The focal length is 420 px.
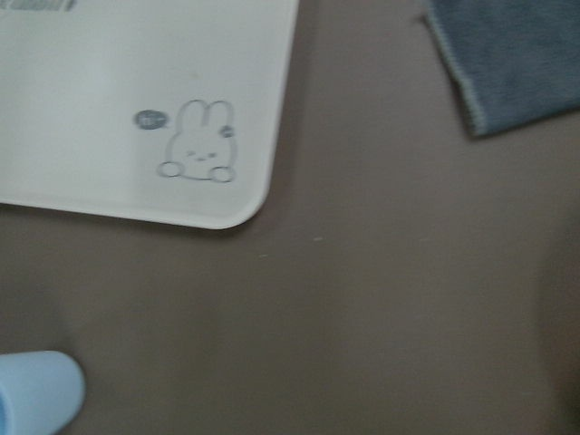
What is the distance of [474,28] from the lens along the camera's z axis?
0.987 ft

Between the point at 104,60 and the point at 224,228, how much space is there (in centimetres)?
17.5

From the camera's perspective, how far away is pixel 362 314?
29.6 centimetres

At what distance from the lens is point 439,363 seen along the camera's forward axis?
0.285 m

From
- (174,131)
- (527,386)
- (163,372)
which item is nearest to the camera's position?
(527,386)

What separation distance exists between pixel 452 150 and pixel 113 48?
281 mm

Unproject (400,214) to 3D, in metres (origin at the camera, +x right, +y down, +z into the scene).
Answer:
(0.078, -0.001, 0.300)

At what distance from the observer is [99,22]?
349 mm

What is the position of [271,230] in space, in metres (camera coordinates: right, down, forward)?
(-0.015, 0.011, 0.310)

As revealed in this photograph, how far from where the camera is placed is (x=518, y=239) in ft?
0.945

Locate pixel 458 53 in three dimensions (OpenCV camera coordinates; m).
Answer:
(0.120, -0.117, 0.300)

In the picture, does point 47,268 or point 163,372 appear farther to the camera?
point 47,268

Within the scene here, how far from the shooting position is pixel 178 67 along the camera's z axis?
13.18 inches

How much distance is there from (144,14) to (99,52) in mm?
48

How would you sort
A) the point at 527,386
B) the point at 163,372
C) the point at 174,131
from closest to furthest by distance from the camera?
the point at 527,386 → the point at 163,372 → the point at 174,131

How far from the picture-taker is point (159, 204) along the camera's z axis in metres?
0.323

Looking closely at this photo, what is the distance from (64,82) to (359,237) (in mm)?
272

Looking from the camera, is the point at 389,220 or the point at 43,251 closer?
the point at 389,220

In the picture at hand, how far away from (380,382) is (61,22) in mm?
385

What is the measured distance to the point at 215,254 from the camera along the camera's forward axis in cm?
31.4

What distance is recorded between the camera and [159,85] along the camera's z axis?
0.335 m

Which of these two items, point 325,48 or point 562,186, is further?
point 325,48

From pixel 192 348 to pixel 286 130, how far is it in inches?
6.94
